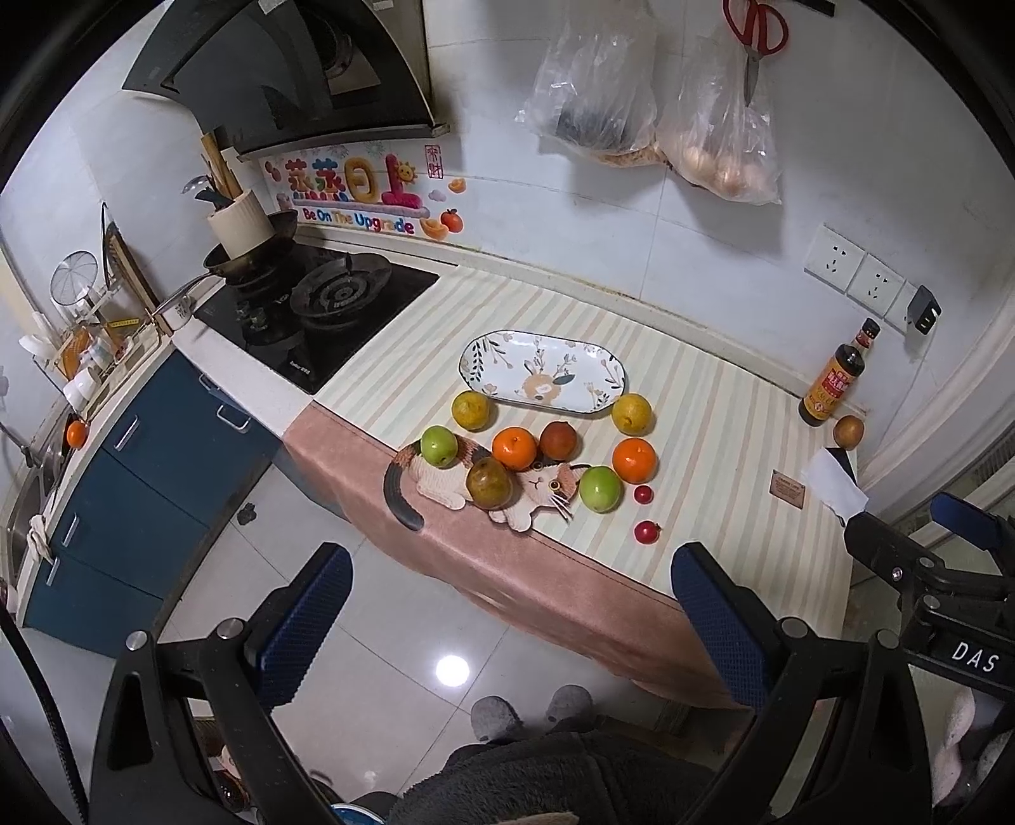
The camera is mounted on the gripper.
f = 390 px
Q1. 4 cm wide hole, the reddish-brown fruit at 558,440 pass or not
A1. no

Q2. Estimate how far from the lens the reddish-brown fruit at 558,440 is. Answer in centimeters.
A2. 54.1 cm

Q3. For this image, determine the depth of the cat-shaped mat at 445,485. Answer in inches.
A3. 22.0 in

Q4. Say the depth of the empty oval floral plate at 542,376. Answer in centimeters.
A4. 66.0 cm

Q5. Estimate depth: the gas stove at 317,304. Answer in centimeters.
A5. 78.1 cm

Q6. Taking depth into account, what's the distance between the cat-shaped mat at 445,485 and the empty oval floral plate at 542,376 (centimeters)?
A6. 25.1 cm

